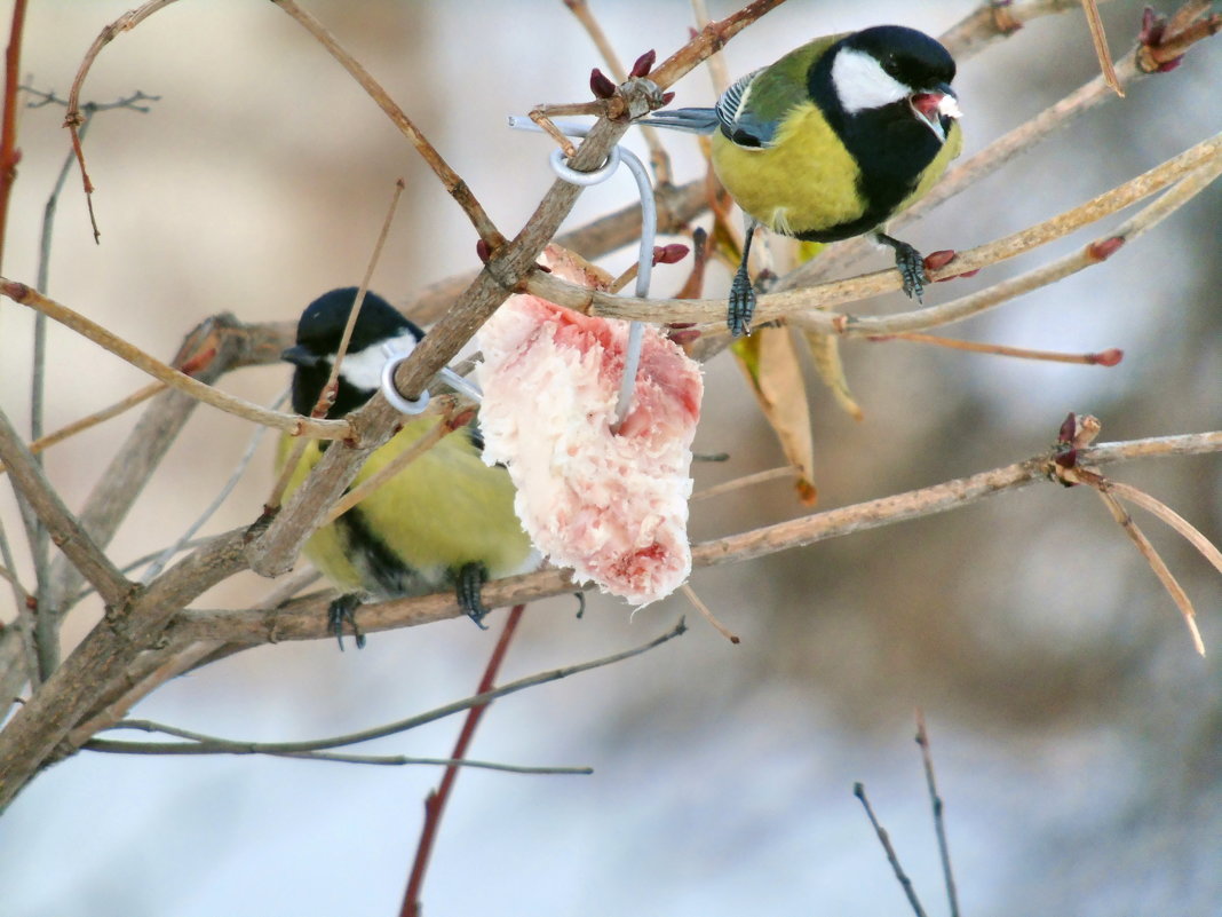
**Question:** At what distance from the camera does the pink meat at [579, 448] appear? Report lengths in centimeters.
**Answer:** Around 44.2cm

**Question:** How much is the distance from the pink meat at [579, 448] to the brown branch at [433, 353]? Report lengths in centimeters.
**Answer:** Around 4.4cm

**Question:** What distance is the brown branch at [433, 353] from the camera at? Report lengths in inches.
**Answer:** Around 16.7in

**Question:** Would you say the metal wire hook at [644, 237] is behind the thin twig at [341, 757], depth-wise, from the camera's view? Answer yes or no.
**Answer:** No

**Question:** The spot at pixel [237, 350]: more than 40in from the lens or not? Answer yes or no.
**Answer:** No

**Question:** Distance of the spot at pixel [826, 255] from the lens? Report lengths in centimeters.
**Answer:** Around 65.2cm

